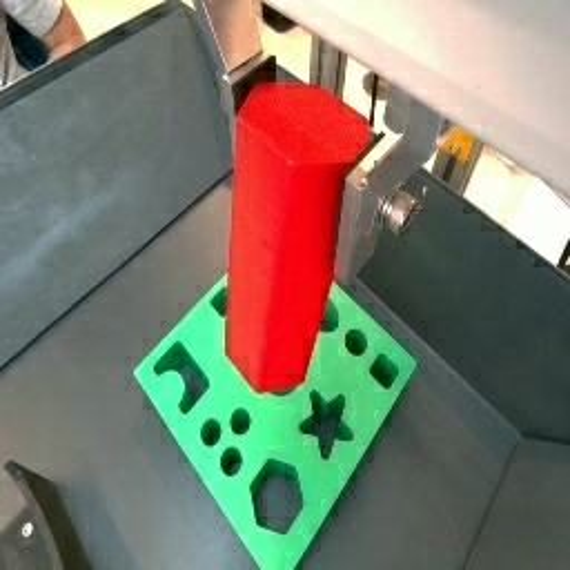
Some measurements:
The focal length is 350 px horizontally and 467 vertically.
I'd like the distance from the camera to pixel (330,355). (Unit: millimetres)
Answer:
398 millimetres
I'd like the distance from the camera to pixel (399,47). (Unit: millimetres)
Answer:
71 millimetres
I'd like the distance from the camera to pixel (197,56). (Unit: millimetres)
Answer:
557 millimetres
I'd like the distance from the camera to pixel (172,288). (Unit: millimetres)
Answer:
502 millimetres
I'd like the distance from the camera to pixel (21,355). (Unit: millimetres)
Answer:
456 millimetres
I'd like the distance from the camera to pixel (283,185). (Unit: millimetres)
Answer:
110 millimetres
